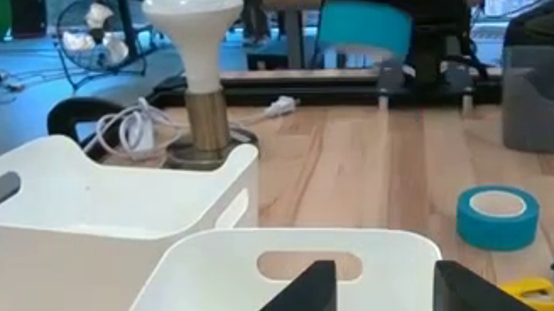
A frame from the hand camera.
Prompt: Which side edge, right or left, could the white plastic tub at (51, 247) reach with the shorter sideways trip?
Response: left

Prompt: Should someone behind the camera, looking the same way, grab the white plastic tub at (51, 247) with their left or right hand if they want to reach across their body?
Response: right

